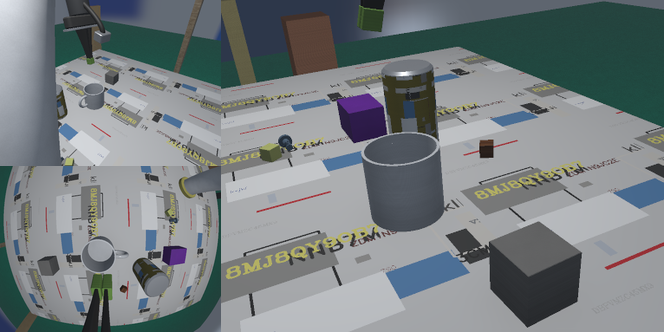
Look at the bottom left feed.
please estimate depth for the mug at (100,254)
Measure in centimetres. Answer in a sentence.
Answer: The camera is 28.8 cm from the mug at (100,254).
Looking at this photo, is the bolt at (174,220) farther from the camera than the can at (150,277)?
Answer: Yes.
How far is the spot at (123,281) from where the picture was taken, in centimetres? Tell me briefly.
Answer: Approximately 31.6 cm.
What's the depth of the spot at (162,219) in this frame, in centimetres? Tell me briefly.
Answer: Maybe 27.3 cm.
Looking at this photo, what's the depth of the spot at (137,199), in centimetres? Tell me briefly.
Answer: Maybe 25.8 cm.
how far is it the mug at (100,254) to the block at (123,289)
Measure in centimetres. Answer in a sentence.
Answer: I'd say 13.9 cm.
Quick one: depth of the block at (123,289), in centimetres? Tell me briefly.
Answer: 30.2 cm.
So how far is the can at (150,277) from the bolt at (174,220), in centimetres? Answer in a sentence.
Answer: It comes to 21.5 cm.
